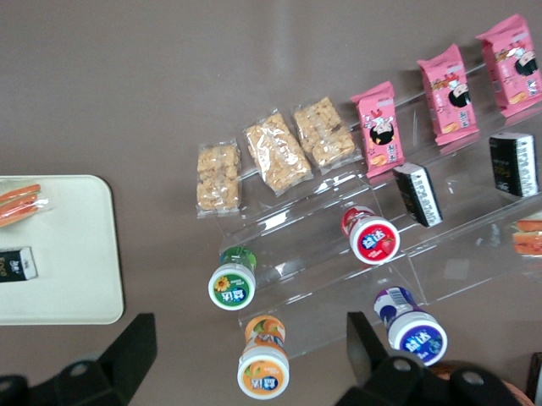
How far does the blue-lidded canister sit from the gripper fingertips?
~24.8 cm

